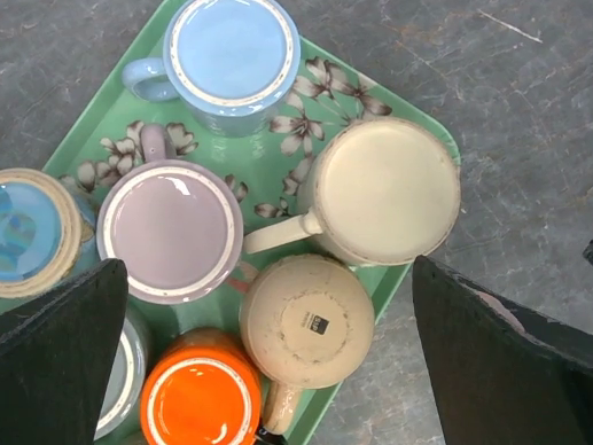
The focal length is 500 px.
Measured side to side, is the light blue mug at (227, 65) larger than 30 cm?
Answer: no
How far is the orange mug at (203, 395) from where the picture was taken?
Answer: 33.4 cm
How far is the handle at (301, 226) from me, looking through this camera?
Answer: 34.0 cm
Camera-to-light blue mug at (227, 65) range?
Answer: 36.2 cm
